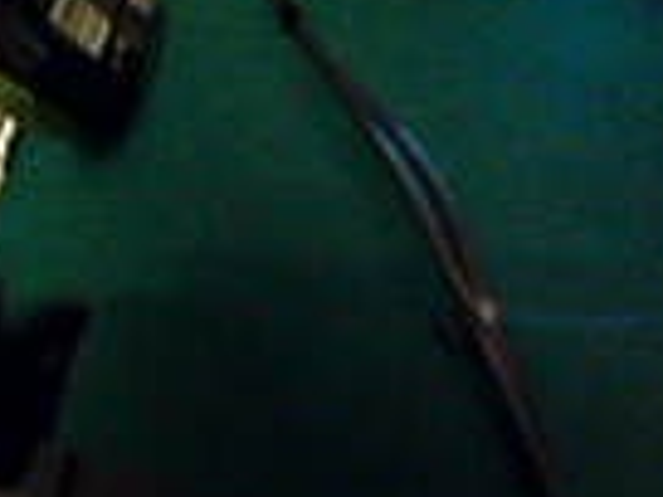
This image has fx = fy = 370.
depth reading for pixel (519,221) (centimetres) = 12.4
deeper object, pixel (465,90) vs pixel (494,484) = pixel (465,90)
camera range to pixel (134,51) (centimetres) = 15.9
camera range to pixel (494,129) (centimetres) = 13.3
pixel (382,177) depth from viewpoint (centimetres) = 13.8
